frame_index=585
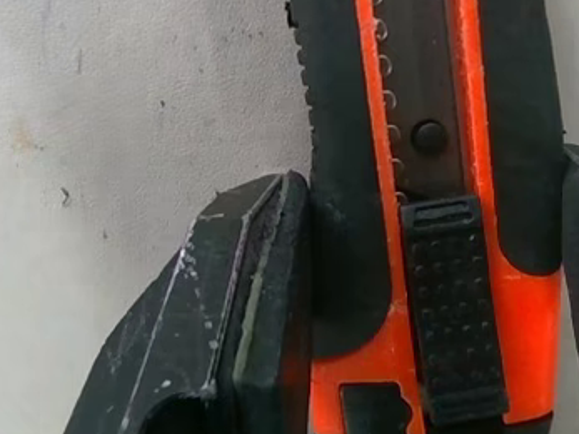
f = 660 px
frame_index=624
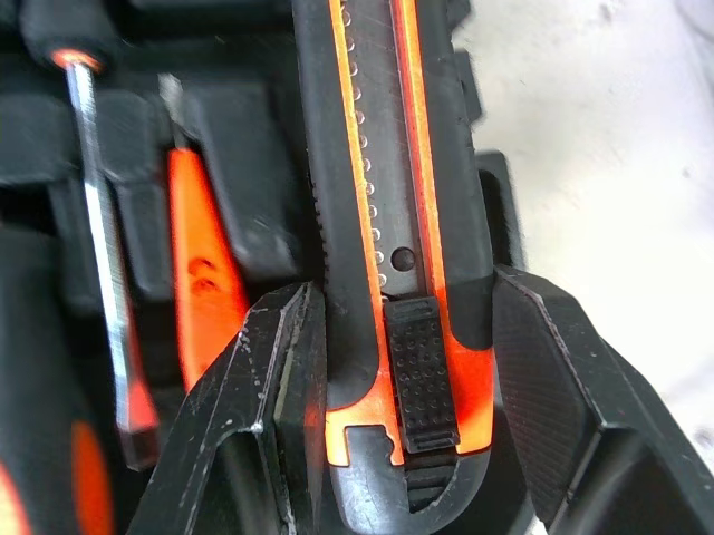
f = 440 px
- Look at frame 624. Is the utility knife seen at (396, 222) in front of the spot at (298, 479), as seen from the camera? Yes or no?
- no
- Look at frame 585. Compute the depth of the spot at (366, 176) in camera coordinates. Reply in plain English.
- Close to 3.6 inches.
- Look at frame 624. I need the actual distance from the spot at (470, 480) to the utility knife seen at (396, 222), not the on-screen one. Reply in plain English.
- They're about 2.4 inches apart.
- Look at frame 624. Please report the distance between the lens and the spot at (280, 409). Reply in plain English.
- Somewhere near 2.4 inches.
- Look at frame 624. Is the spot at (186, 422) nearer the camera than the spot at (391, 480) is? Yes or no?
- yes
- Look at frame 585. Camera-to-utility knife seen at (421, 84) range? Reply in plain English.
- The utility knife seen at (421, 84) sits about 3.5 inches away.
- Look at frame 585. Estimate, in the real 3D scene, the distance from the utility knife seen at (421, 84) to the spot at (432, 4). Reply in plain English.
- The distance is about 0.4 inches.
